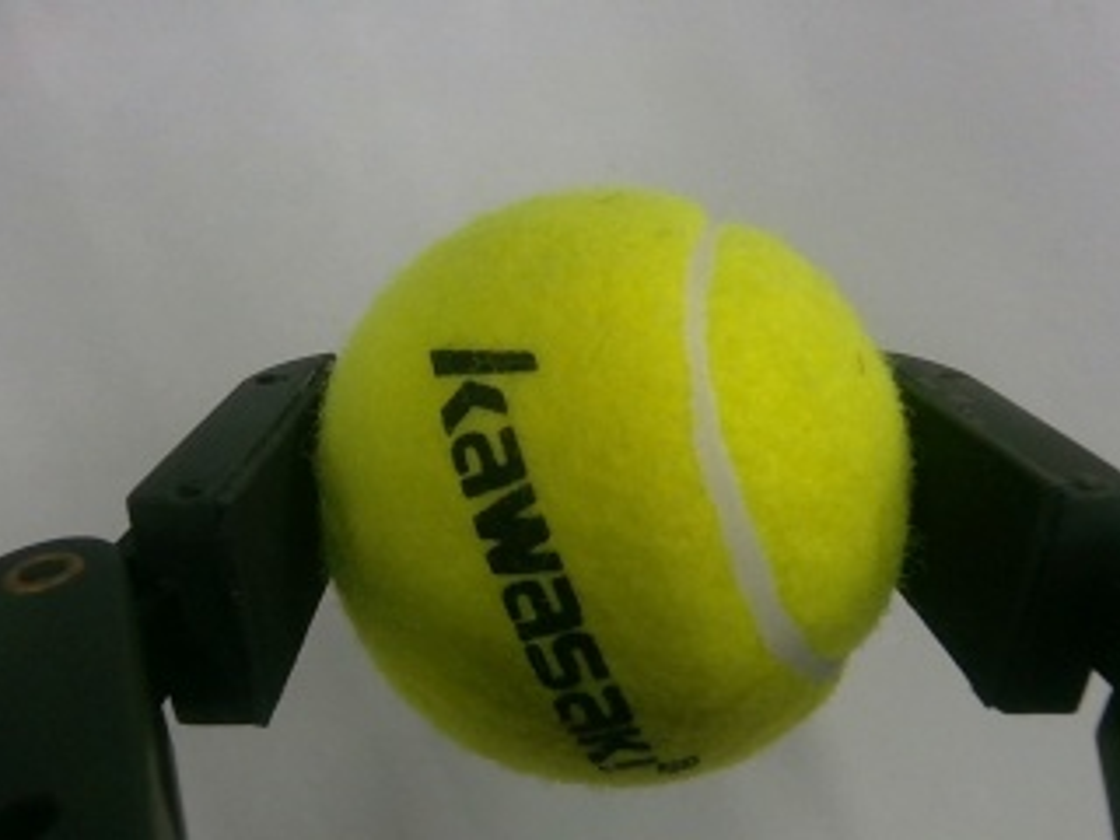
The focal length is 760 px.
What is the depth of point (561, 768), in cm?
8.1
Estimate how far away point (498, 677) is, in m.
0.075
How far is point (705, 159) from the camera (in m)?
0.161
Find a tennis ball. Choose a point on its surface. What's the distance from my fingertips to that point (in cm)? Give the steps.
Where the fingertips would meet: at (604, 478), depth ≈ 11.2 cm
Tennis ball: at (610, 463), depth ≈ 6.7 cm
Forward = object depth − fingertip depth = 6.7 − 11.2 = -4.5 cm
Right of the fingertips ≈ -0.3 cm
Down from the fingertips ≈ -0.5 cm
Distance = √(forward² + right² + down²) = √((-4.5)² + (-0.3)² + (-0.5)²) = 4.5 cm
